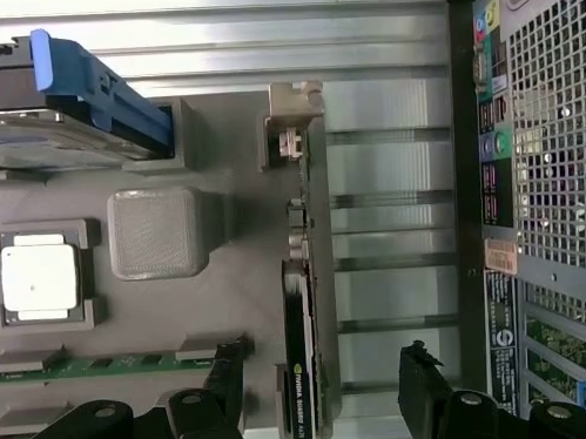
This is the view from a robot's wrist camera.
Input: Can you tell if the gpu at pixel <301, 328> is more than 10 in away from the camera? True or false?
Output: false
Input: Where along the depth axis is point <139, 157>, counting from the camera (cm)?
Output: Around 24 cm.
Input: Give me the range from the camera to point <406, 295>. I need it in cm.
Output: Depth: 29 cm.
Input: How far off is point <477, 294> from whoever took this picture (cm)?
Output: I'd estimate 28 cm.
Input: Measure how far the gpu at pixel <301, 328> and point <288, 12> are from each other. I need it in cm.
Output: The distance is about 19 cm.
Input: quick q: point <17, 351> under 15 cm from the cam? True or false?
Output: false
